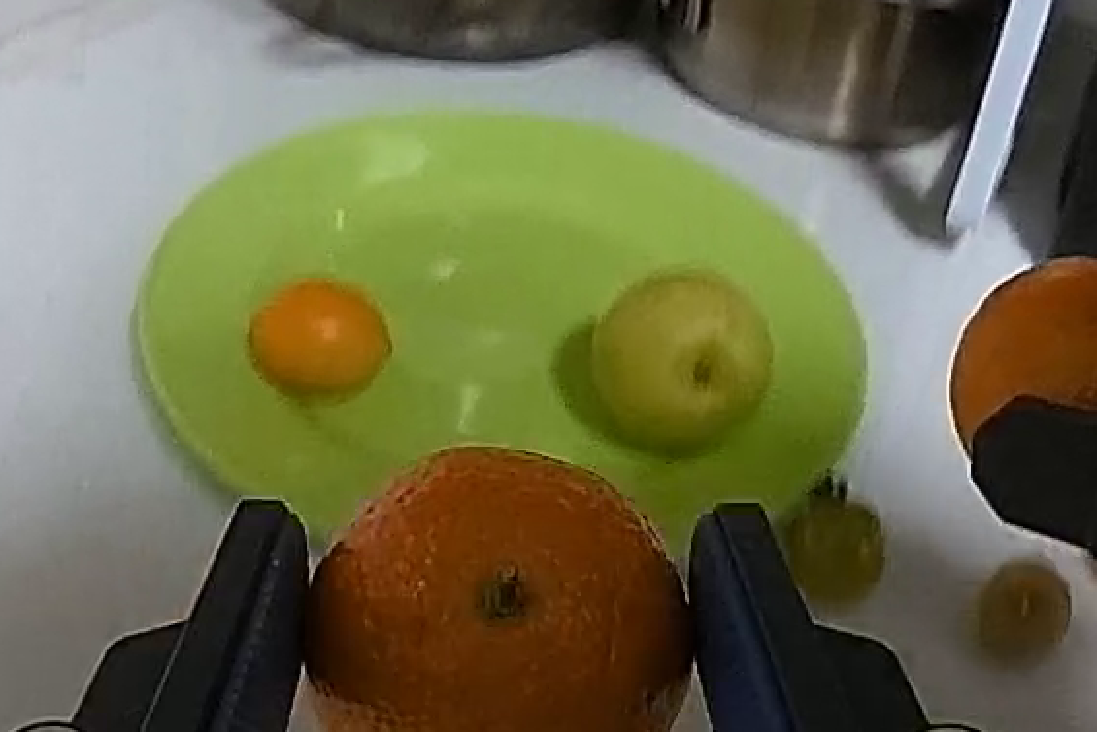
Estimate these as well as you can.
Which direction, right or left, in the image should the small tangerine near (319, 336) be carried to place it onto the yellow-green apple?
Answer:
right
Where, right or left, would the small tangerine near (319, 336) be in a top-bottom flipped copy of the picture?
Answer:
left
